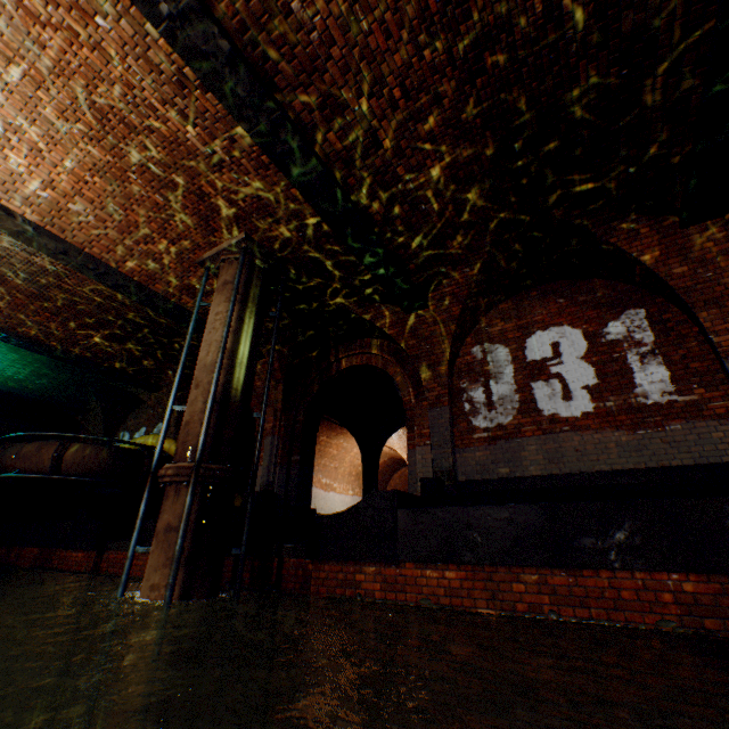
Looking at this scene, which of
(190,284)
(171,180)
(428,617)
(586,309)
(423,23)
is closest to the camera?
(423,23)

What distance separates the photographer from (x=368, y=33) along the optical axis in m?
4.15

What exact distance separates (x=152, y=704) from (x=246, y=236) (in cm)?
690

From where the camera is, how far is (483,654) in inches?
169

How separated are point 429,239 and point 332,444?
14.4 metres

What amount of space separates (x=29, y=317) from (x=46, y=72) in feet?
23.3

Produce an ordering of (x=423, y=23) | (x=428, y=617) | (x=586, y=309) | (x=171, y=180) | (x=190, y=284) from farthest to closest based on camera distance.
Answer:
(x=190, y=284) → (x=586, y=309) → (x=171, y=180) → (x=428, y=617) → (x=423, y=23)

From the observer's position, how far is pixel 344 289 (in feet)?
27.0

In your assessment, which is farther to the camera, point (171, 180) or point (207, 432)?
point (171, 180)

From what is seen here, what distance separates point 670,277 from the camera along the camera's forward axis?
6316 millimetres

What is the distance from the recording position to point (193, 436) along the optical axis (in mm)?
5633

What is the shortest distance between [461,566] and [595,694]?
166cm

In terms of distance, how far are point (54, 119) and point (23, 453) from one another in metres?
8.41

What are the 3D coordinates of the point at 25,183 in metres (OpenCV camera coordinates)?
(-5.41, -2.88, 5.82)

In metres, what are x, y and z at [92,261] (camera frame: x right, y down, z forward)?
(-5.23, -1.99, 7.02)

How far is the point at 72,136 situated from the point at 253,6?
3469 millimetres

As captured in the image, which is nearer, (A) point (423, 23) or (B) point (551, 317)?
(A) point (423, 23)

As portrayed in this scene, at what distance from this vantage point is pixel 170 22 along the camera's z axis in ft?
12.3

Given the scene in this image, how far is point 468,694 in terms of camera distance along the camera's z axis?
4211mm

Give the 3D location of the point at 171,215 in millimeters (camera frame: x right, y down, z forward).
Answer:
(-3484, -2683, 6578)

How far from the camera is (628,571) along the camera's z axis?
3914 millimetres

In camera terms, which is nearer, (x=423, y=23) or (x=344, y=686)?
(x=423, y=23)

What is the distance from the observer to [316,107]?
4676 mm
